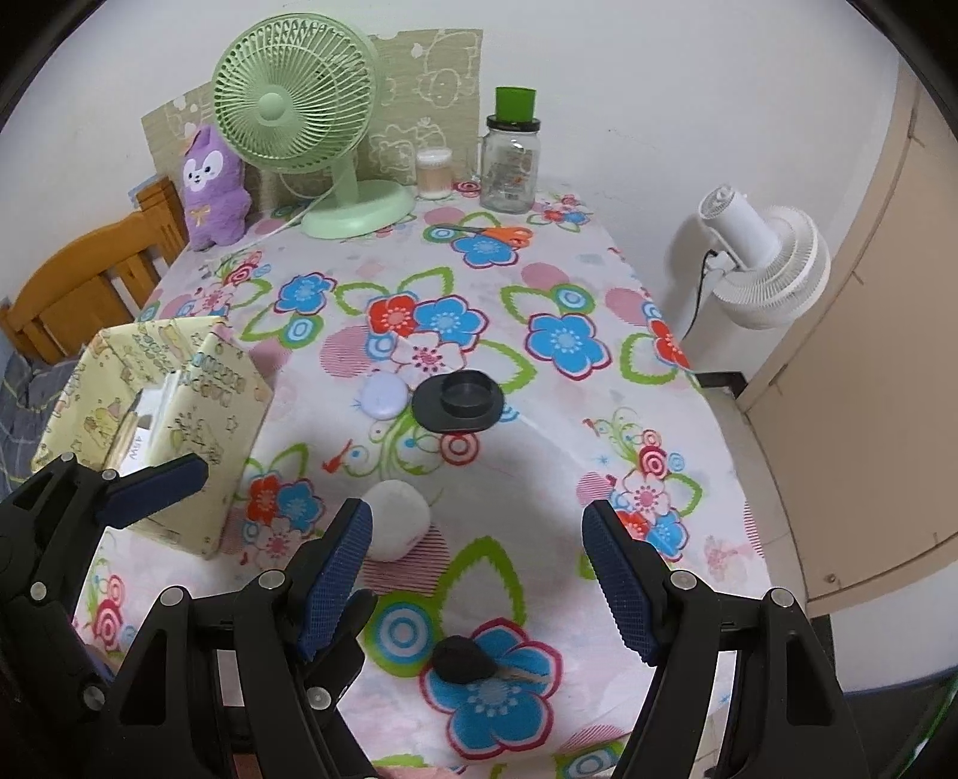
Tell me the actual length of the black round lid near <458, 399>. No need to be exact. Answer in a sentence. It measures roughly 7 centimeters.
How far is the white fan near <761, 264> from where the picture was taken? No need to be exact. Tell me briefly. Roughly 48 centimeters from the viewpoint.
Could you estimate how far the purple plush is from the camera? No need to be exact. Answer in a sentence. The depth is 37 centimeters.
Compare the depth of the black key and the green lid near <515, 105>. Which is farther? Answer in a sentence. That would be the green lid.
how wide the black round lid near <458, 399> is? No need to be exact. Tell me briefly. About 5 centimeters across.
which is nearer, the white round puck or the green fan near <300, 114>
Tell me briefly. Going with the white round puck.
